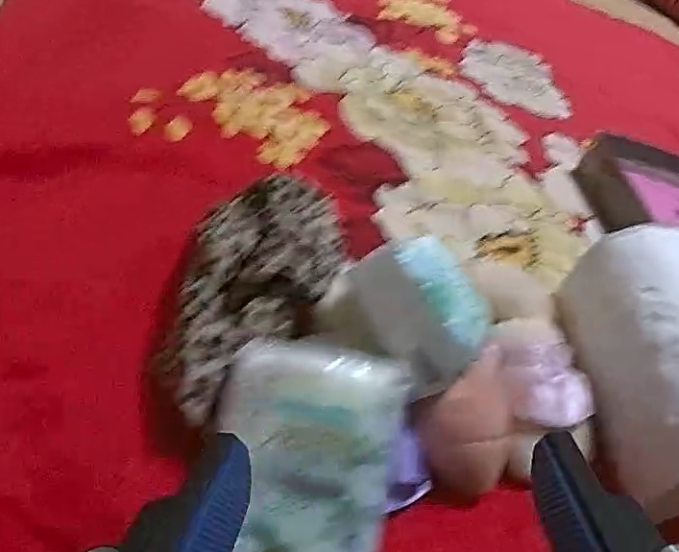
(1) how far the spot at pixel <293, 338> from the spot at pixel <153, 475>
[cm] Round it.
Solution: About 7 cm apart.
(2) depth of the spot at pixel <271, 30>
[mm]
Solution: About 445 mm from the camera.
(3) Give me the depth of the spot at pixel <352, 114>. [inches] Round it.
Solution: Looks like 15 in.
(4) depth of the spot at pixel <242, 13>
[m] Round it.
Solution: About 0.45 m from the camera.
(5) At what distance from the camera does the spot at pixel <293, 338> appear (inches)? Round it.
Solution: Around 9 in.
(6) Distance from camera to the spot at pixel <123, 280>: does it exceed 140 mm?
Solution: yes
